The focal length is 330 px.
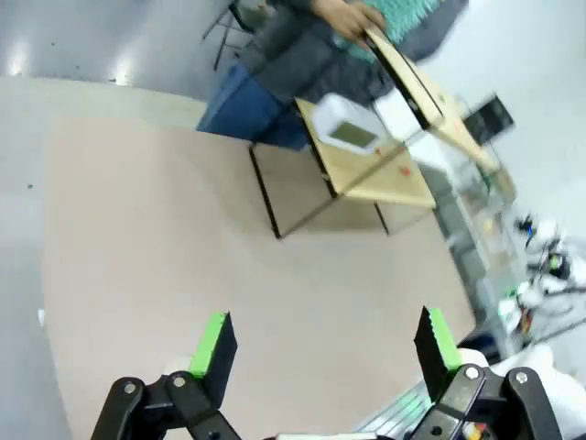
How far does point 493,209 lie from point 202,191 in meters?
2.513

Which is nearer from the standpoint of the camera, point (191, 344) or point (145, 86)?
point (191, 344)

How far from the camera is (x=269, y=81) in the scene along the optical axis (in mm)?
809

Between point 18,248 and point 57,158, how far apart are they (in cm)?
92.8

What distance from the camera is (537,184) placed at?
2.784 metres

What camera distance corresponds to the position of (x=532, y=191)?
2.834 metres

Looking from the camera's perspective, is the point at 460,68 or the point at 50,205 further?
the point at 460,68

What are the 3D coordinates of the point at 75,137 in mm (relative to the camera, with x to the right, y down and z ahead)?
(-337, -136, 422)

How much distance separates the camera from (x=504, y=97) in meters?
2.803

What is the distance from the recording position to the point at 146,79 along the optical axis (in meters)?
1.817

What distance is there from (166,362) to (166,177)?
0.287 meters

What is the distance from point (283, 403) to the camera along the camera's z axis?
17.84 inches

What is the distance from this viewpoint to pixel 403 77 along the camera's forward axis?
1.353ft

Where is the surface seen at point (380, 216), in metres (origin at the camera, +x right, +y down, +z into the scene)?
(0.242, -0.024, 0.912)

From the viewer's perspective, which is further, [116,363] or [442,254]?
[442,254]

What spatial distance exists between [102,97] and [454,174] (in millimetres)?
2180

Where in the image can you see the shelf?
[375, 173]

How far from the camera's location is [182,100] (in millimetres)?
1928
